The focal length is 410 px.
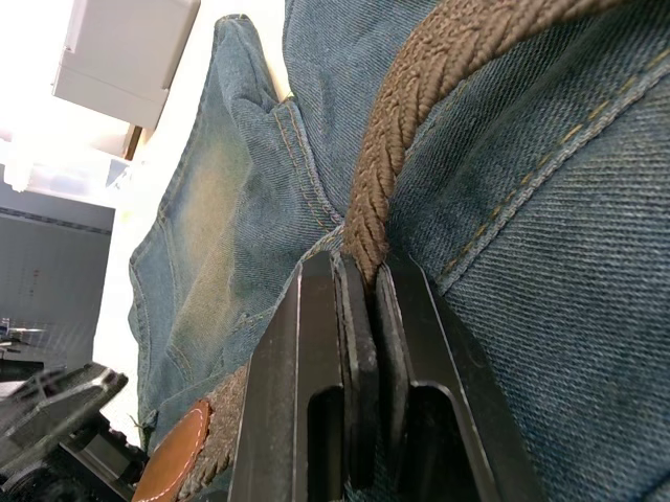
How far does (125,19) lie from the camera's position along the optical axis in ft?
1.487

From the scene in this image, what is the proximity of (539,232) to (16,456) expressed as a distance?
16.6 centimetres

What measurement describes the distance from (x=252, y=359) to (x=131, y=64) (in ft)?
1.735

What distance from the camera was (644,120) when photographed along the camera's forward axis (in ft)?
0.220

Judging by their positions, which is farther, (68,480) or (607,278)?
(68,480)

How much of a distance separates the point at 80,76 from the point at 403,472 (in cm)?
57.0

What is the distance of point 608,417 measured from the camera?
0.065m

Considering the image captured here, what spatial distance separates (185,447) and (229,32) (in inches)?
11.76

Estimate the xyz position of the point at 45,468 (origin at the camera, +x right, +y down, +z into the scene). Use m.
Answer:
(-0.097, 0.075, 0.137)

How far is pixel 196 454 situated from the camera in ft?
0.359

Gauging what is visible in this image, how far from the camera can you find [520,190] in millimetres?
81

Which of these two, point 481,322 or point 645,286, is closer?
point 645,286

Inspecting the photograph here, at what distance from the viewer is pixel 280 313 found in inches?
2.73

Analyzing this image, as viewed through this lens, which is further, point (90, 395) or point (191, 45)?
point (191, 45)

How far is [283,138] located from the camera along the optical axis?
18.2cm

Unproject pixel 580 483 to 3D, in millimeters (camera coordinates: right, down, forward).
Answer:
(40, 39, 66)

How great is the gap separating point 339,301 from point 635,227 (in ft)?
0.163

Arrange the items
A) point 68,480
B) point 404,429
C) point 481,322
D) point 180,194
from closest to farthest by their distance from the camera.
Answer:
point 404,429
point 481,322
point 68,480
point 180,194

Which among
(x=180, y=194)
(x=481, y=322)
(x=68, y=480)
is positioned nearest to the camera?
(x=481, y=322)

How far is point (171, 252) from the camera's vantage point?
1.230 ft

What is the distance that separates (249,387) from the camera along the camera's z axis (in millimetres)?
60

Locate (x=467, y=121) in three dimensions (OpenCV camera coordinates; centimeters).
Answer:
(3.0, -2.8, 9.3)

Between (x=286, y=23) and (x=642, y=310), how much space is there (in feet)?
0.681
